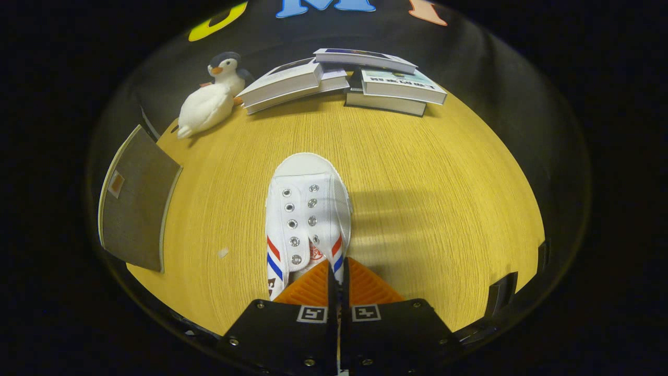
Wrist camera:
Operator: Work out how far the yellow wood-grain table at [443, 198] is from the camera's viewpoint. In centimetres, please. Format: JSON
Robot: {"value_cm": 19.5}
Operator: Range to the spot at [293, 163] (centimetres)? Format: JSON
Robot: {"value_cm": 17.6}
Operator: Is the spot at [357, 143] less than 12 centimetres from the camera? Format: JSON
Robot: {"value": false}
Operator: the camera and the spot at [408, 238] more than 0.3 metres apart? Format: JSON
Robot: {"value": false}
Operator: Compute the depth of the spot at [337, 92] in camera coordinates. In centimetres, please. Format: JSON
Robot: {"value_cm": 34.4}
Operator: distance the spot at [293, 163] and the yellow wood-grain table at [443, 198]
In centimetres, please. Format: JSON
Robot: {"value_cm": 19.2}
